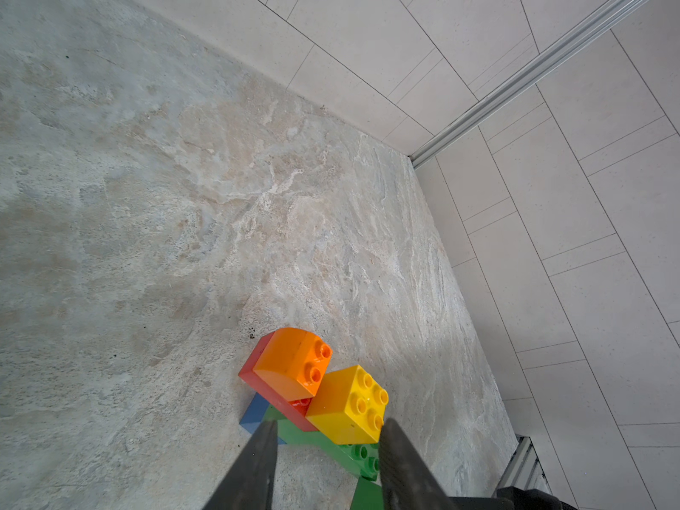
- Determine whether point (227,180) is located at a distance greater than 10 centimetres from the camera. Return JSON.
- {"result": true}
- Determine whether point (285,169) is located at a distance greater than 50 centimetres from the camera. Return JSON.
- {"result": false}
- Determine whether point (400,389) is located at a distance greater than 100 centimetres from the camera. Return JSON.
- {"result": false}
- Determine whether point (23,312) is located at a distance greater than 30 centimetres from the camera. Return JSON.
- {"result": false}
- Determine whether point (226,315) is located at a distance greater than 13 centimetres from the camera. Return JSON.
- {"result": true}
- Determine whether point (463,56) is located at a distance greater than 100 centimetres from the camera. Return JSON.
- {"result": false}
